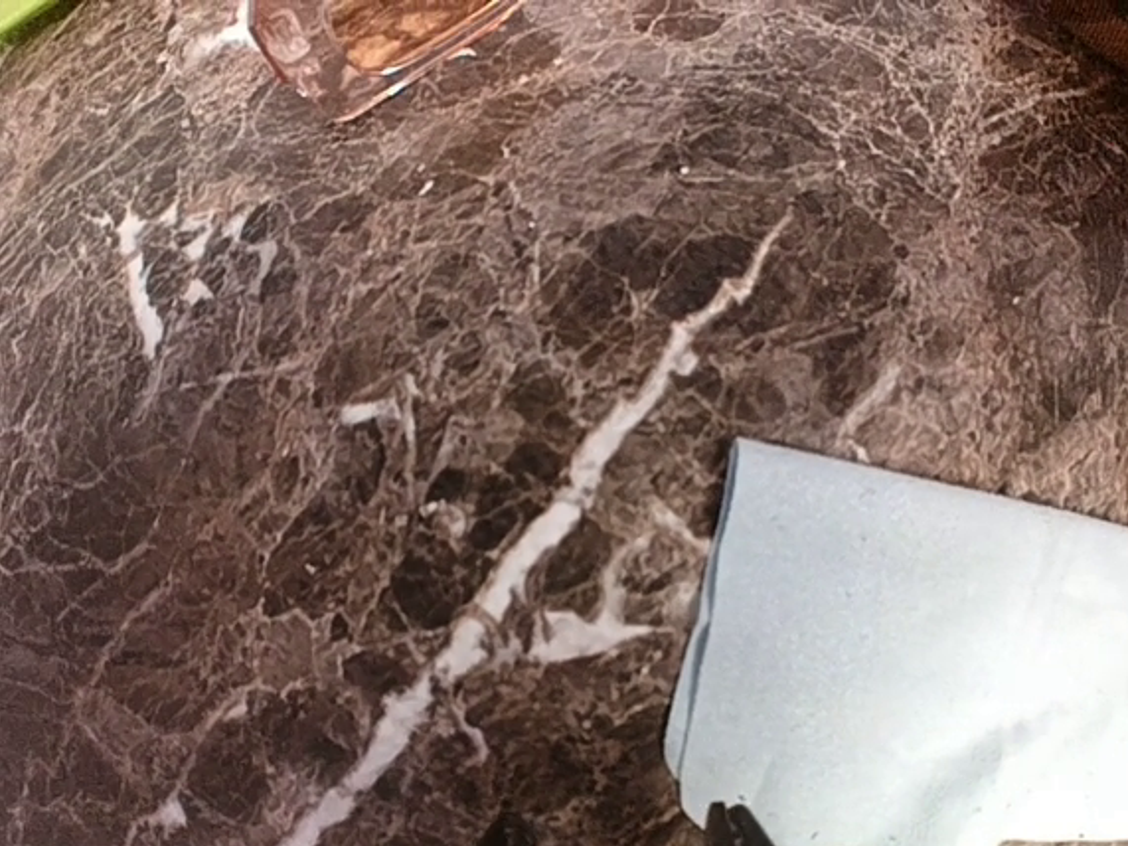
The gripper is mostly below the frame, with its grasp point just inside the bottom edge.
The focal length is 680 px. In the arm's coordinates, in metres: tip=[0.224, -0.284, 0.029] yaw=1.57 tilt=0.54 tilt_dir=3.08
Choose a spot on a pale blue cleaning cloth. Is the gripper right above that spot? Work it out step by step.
Pale blue cleaning cloth: pixel (937, 671)
Spot straight below the gripper: (619, 795)
Offset right in the picture ≈ 0.060 m
Offset up in the picture ≈ 0.019 m
Picture right, in the arm's axes = (cos(yaw), sin(yaw)) = (cos(1.57), sin(1.57)) = (0.001, 1.000)
Picture up, in the arm's axes = (-sin(yaw), cos(yaw)) = (-1.000, 0.001)
Move = offset right × picture right + offset up × picture up = 0.060 × (0.001, 1.000) + 0.019 × (-1.000, 0.001) = (-0.019, 0.060) m
New position = tip + move = (0.224, -0.284) + (-0.019, 0.060) = (0.205, -0.224) m
Length of the move = √((-0.019)² + 0.060²) = 0.063 m
Lined up (within 0.02 m)? 0.063 ≥ 0.02, so no
